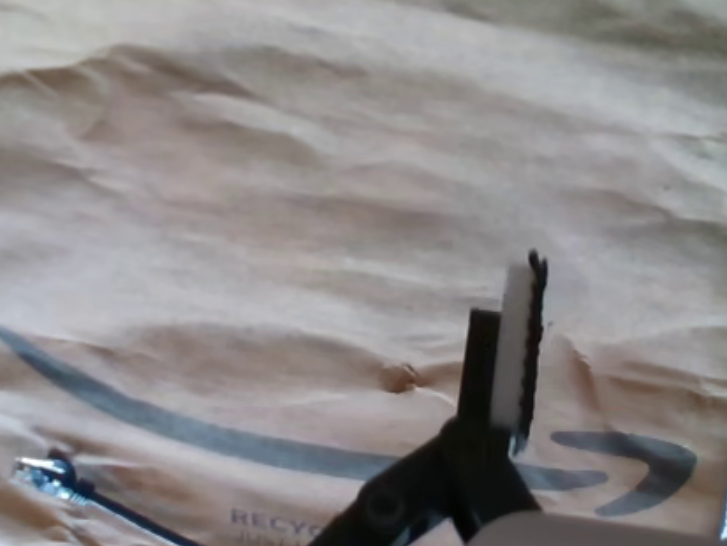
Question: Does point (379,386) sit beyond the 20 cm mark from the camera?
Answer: Yes

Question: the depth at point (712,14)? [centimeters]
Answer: 24.2

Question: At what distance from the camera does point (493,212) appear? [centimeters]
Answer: 31.0

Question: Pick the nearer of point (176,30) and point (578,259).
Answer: point (176,30)

